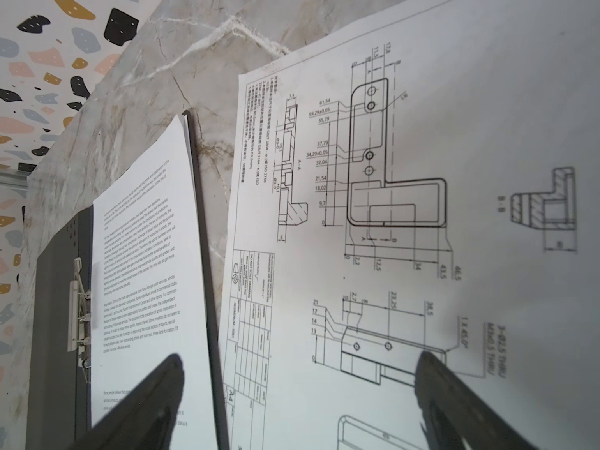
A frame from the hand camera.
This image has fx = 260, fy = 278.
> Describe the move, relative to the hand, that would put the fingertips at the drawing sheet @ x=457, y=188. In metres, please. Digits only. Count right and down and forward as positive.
[0.068, -0.048, 0.041]
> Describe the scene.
A large sheet with a technical drawing lies on a marble-patterned surface, beside a dark folder or clipboard holding pages of printed text. Two dark gripper fingers reach in from the bottom edge. A terrazzo-style pattern with colourful chips shows at the left.
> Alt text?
A gripper hovers over a technical drawing and a stack of printed pages on a marble-patterned surface.
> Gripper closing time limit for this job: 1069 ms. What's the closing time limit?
The gripper closing time limit is 1069 ms.
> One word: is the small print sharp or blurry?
Blurry
